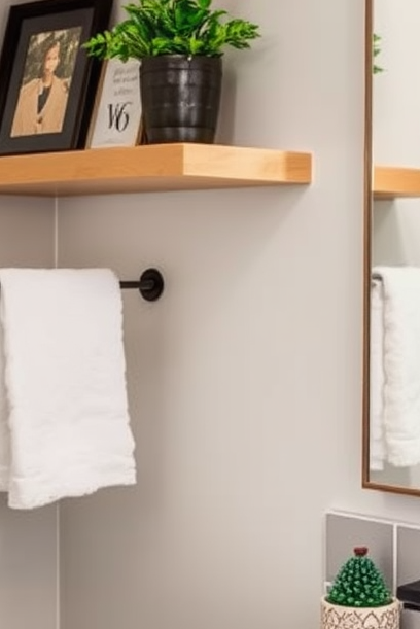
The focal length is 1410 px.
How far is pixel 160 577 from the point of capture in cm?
211

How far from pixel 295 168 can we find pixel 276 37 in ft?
0.63

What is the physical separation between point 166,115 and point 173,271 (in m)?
0.32

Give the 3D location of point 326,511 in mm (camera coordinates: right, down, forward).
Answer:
(156, 262, 1866)

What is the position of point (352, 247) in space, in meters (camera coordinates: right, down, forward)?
(0.18, -0.09, 1.82)

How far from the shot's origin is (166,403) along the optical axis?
6.90ft

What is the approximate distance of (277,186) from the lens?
75.6 inches

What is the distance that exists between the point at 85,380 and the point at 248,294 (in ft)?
0.85

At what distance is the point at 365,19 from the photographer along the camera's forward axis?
69.8 inches

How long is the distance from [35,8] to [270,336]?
0.65 metres

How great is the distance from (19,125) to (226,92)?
1.10 feet

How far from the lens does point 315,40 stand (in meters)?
1.86

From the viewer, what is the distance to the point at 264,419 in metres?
1.96

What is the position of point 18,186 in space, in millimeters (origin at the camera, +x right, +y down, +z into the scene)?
(-274, -182, 2024)

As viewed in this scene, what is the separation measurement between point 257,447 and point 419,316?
0.35 m

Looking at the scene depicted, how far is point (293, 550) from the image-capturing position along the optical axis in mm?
1916

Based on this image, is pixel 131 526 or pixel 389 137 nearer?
pixel 389 137

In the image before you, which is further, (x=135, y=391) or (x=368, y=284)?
(x=135, y=391)

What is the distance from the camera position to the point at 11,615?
2.23 m

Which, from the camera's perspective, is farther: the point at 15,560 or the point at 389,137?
the point at 15,560

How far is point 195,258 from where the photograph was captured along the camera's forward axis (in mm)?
2051
